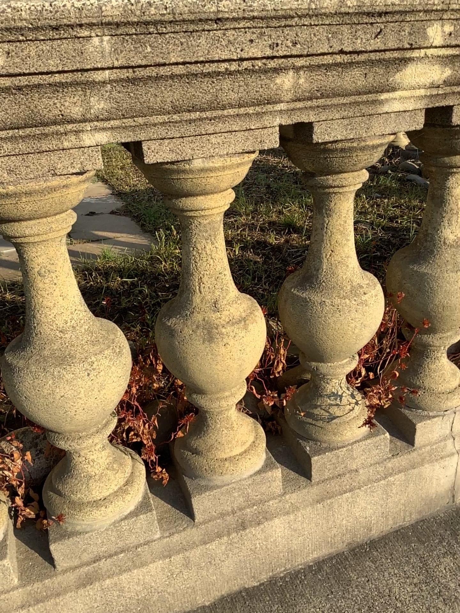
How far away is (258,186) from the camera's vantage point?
2.92 m

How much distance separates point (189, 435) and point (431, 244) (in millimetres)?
612

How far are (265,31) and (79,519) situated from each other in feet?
2.71

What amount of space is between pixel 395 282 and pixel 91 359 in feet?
2.07

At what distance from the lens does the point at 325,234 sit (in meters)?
0.91

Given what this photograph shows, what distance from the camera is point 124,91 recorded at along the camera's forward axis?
602 millimetres

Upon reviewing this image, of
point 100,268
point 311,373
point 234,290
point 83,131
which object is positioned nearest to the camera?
point 83,131

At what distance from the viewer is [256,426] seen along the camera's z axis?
1047mm

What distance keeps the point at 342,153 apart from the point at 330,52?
0.63 feet

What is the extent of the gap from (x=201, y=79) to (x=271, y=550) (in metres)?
0.91

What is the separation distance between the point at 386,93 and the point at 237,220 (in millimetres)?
1542

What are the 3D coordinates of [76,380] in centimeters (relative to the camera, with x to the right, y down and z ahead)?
(-23, 12, 78)

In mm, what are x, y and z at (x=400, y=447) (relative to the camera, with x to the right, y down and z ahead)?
(376, 325, 1117)

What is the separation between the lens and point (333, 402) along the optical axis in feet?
3.47

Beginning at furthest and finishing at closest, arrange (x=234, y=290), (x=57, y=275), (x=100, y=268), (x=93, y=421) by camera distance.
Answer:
(x=100, y=268) > (x=234, y=290) > (x=93, y=421) > (x=57, y=275)

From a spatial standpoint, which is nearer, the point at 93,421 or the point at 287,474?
the point at 93,421

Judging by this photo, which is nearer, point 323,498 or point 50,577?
point 50,577

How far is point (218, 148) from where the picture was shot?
0.72 meters

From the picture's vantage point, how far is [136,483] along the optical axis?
37.1 inches

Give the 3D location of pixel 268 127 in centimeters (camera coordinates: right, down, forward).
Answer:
(6, -25, 72)

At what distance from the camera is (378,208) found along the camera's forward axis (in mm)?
2348

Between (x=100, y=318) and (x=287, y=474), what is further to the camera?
(x=100, y=318)

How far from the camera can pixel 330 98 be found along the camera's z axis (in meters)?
0.72
